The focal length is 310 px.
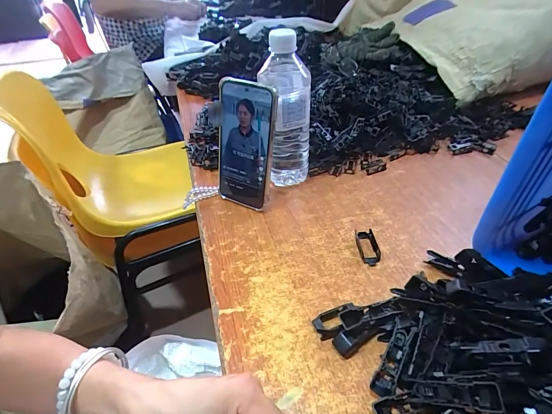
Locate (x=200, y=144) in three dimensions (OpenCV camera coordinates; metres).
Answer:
(-0.140, -0.116, 0.576)

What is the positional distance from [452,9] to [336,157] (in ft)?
1.437

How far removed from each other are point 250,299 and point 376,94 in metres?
0.446

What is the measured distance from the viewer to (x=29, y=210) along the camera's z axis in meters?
0.579

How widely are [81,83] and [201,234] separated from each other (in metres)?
0.812

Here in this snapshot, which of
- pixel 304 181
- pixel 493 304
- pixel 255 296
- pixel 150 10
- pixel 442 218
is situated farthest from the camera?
pixel 150 10

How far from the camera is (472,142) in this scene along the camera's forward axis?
0.533 m

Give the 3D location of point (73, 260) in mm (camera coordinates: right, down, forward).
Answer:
(-325, 86, 499)

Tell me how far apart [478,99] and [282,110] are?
454 mm

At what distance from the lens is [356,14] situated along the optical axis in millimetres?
905

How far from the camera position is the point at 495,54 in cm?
58.7

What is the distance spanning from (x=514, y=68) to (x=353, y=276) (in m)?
0.544

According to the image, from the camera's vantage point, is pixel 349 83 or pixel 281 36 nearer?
pixel 281 36

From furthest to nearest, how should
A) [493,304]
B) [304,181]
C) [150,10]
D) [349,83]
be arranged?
[150,10] > [349,83] > [304,181] > [493,304]

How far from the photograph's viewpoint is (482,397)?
231mm

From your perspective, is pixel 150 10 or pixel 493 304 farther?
pixel 150 10

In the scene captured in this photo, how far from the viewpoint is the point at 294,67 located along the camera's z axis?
0.406m

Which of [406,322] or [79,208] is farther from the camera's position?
[79,208]

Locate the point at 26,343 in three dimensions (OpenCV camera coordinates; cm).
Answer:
(-22.8, 12.5, 28.4)

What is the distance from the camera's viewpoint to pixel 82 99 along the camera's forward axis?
0.948 metres

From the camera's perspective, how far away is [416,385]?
25.7 centimetres

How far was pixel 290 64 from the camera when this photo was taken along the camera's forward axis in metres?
0.400

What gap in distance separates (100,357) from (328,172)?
0.382m
